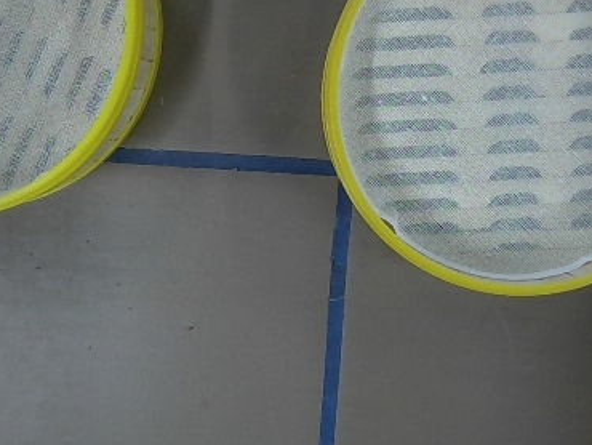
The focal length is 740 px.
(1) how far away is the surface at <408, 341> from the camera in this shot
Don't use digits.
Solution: four hundred eighty-two millimetres
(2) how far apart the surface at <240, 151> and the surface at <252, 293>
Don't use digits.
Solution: ninety-two millimetres
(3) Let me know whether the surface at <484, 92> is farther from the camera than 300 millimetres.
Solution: yep
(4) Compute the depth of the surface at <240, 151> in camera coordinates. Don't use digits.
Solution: four hundred sixty-seven millimetres
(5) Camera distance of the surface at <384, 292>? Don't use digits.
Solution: four hundred seventy-eight millimetres
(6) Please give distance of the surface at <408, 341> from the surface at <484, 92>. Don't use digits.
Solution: one hundred sixty-five millimetres
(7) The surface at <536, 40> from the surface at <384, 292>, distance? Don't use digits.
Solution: one hundred seventy-seven millimetres
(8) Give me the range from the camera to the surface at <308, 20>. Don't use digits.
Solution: four hundred fifty-four millimetres
